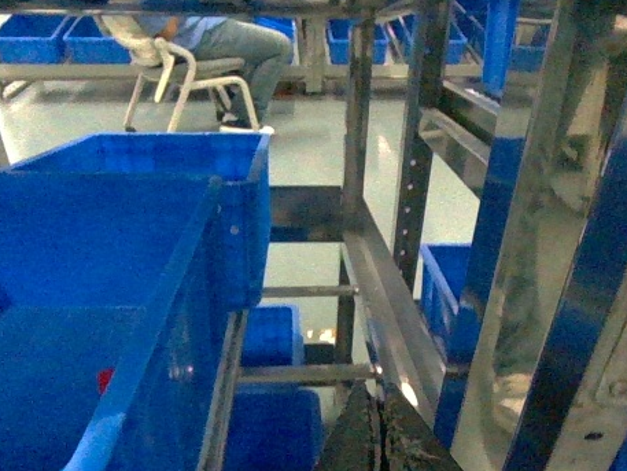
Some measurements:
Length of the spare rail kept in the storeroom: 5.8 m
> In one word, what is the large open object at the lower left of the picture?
Bin
> Are the camera and the blue box near x=81, y=455 separated by more than 33cm?
No.
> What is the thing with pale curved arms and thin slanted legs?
It is a light-coloured chair.
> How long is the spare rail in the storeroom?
5.8 m
> In this photo, does pixel x=0, y=148 lie less than 79cm from the point the shot was taken from?
No.
> How far would I have to move to get from pixel x=587, y=376 to the blue box near x=81, y=455 in a straight line, in centimetres?
28.5
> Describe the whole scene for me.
Open blue plastic containers sit on a metal rack in an indoor space with a pale floor. Shiny metal posts and rails fill the right side. In the background someone is seated, with more blue containers behind them.
